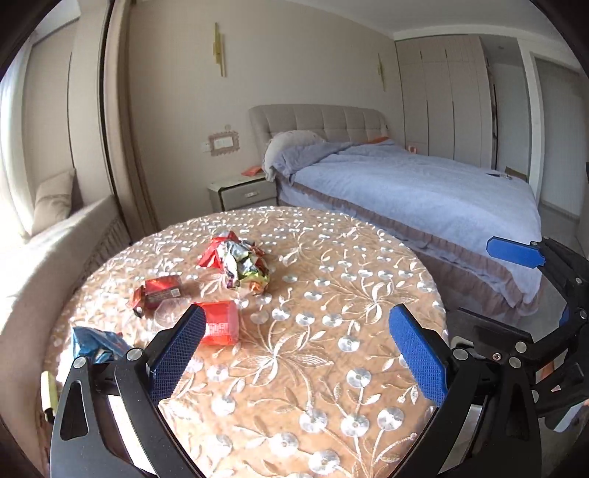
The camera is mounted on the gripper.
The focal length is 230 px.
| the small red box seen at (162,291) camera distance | 30.3 centimeters |
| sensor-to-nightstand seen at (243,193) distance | 164.7 centimeters |
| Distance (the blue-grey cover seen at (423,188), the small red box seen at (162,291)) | 104.9 centimeters |
